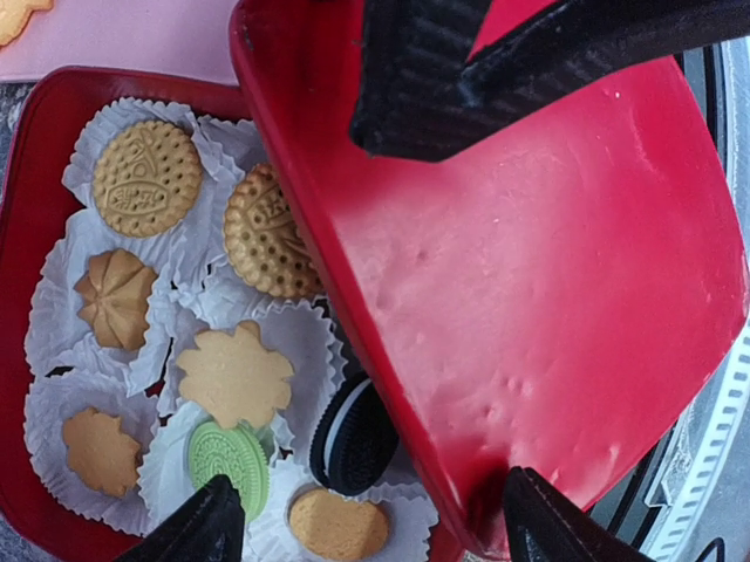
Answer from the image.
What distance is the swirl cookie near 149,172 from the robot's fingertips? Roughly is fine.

About 136 millimetres straight-line.

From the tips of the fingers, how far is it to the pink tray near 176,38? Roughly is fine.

Around 192 millimetres to the pink tray near 176,38.

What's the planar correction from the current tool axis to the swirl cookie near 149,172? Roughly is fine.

Go 86 millimetres left and 70 millimetres up.

